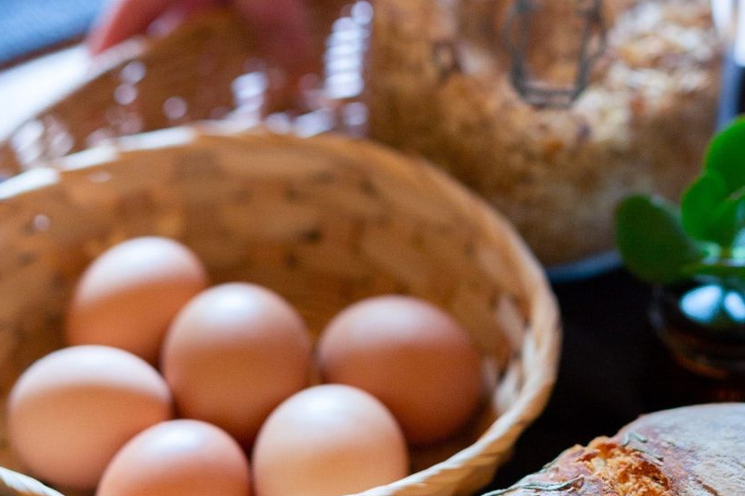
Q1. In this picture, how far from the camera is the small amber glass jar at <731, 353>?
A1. Around 56.8 centimeters.

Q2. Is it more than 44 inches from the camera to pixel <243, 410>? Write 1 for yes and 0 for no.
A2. 0

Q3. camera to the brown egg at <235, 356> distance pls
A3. Around 57.0 centimeters.

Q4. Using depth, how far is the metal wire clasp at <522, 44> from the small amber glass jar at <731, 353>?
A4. Around 13.0 centimeters.

